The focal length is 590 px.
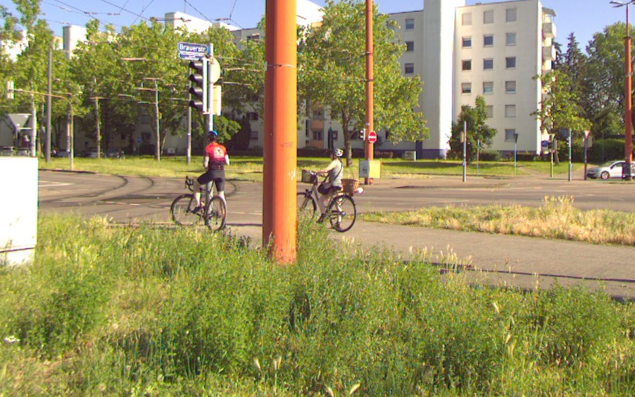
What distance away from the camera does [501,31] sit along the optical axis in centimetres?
6990

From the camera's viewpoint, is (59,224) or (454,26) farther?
(454,26)

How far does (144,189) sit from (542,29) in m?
61.2

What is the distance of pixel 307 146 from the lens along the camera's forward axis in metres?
77.4

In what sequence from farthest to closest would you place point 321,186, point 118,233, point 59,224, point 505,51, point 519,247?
point 505,51 > point 321,186 > point 59,224 > point 519,247 > point 118,233

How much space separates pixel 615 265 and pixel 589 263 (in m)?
0.33

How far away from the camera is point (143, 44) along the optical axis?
53885mm

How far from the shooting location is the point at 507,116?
7026 centimetres

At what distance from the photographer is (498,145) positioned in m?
71.0

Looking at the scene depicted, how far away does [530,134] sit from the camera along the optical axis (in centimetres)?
6926

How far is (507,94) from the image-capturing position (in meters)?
70.1

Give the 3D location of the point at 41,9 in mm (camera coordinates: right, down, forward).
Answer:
(-21951, -14391, 45626)

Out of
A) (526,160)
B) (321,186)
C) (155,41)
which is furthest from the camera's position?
(526,160)

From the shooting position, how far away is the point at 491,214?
12612 millimetres

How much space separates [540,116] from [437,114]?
1385 centimetres

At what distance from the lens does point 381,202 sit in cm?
1735

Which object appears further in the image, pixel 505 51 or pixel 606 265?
pixel 505 51

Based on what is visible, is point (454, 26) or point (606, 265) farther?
point (454, 26)

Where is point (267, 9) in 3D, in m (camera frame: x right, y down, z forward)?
(-0.64, -2.34, 7.46)

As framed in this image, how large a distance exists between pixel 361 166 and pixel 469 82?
45.1 m

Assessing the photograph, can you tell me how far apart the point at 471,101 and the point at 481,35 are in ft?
32.6

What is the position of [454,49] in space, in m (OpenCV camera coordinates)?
(17.07, -17.87, 72.57)

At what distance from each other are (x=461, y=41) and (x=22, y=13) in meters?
49.9
